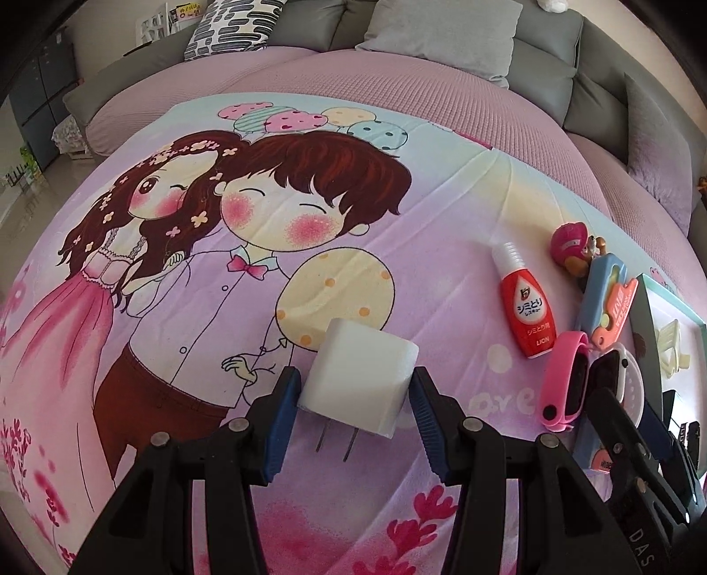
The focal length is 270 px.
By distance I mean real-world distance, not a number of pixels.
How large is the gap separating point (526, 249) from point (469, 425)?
15.8 cm

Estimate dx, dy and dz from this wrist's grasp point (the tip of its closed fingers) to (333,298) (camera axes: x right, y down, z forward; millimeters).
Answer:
(-10, -38, 15)

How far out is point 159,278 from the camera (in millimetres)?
142

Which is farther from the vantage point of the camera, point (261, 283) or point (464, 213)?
point (464, 213)

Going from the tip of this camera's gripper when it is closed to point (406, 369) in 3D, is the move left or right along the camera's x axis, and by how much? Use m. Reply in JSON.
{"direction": "right", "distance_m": 0.022}

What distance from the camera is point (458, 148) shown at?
22.8 cm

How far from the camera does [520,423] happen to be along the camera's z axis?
11.9 centimetres

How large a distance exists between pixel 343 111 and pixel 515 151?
0.235 m

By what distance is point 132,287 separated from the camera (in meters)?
0.136

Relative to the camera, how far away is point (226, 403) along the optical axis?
11.5 centimetres

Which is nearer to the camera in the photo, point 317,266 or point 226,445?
point 226,445

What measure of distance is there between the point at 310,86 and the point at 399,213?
1.071ft

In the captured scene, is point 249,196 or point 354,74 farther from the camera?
point 354,74

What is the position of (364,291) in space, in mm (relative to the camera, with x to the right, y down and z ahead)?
(7, -7, 148)

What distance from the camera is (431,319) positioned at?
0.471ft

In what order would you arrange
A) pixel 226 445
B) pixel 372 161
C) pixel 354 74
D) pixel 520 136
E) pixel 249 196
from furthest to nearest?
pixel 354 74 → pixel 520 136 → pixel 372 161 → pixel 249 196 → pixel 226 445

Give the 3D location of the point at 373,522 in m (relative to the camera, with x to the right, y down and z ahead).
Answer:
(0.009, 0.099, 0.094)

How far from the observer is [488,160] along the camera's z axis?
0.738ft

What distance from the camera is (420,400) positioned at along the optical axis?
0.324 ft

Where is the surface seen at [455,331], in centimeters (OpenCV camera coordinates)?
(5.7, 1.5, 14.1)

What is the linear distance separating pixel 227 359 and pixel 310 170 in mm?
146

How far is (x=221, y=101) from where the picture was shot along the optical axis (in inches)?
10.44

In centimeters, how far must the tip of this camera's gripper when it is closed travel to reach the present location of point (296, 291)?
5.4

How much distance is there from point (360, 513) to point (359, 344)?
7.9cm

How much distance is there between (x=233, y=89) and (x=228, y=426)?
0.529 meters

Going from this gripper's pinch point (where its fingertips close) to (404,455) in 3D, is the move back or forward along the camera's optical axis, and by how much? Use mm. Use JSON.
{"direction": "back", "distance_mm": 20}

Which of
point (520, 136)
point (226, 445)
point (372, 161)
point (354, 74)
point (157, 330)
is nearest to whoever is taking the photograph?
point (226, 445)
